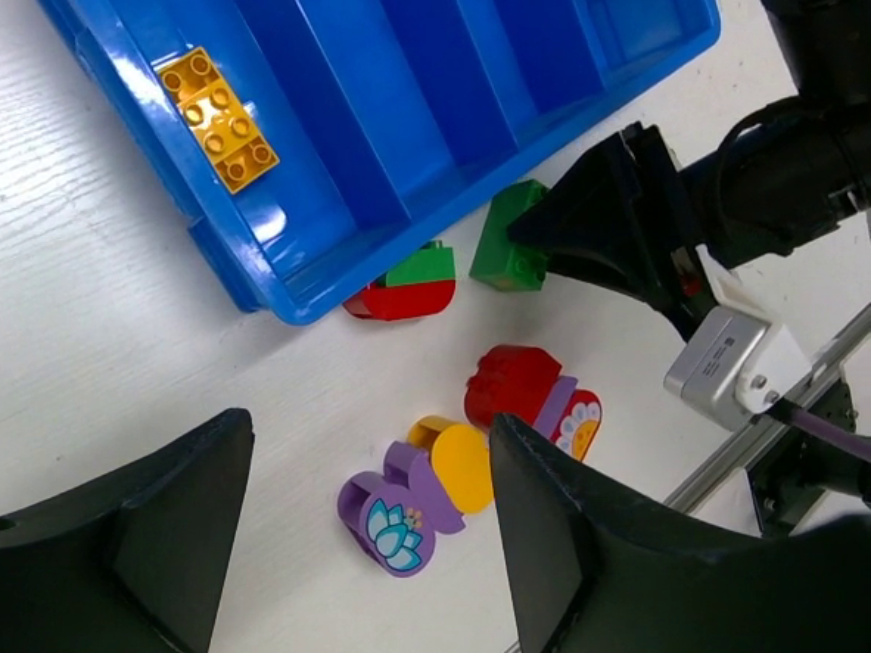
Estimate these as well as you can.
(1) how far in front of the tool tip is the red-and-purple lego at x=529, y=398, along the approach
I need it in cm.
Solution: 14.2 cm ahead.
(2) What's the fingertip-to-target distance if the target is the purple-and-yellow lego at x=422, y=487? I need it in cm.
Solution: Estimated at 21.0 cm.
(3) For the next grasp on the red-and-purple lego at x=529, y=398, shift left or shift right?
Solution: Right, no doubt.
